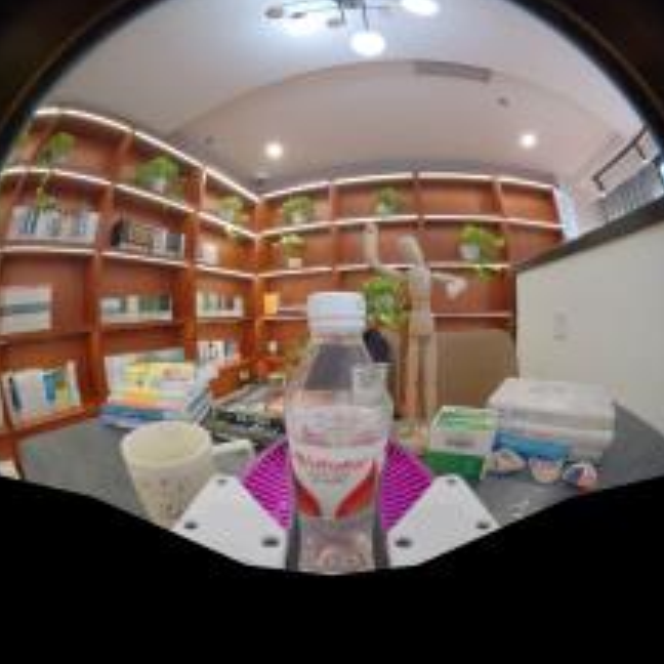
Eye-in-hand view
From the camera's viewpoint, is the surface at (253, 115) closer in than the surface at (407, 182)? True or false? True.
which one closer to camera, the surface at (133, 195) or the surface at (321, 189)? The surface at (133, 195).
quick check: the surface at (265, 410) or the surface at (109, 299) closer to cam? The surface at (265, 410).
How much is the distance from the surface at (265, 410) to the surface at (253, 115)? 200.2 cm.
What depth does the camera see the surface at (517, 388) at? 38.2 cm.
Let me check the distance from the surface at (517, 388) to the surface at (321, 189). 252.7 cm.
